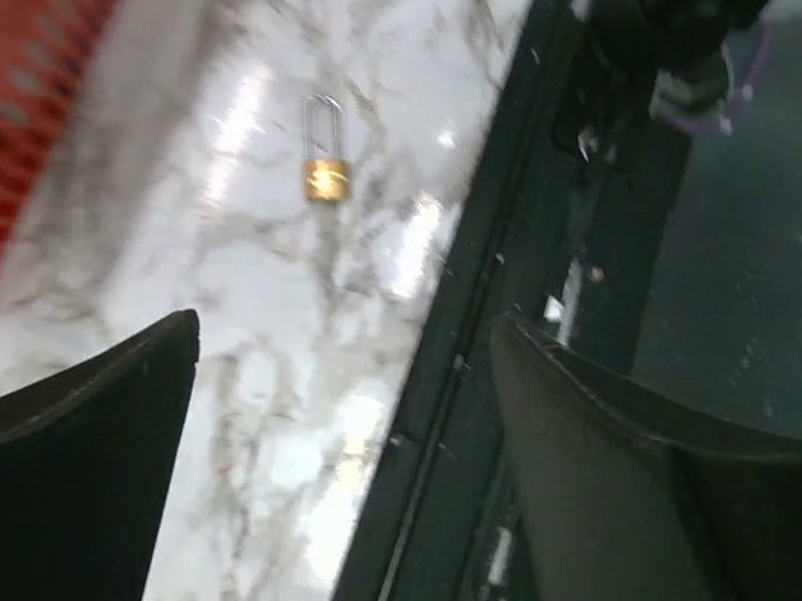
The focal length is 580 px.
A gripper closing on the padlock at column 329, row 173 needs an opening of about 2.6 cm.
